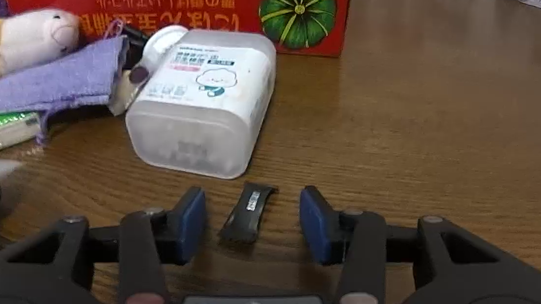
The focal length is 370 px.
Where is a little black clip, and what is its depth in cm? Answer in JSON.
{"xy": [248, 212], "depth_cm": 16.0}
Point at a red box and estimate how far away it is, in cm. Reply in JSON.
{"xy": [179, 2], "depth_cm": 27.4}
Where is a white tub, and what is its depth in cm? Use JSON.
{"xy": [203, 100], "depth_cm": 17.1}
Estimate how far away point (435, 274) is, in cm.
6.2
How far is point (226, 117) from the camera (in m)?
0.17
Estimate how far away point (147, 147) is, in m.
0.18
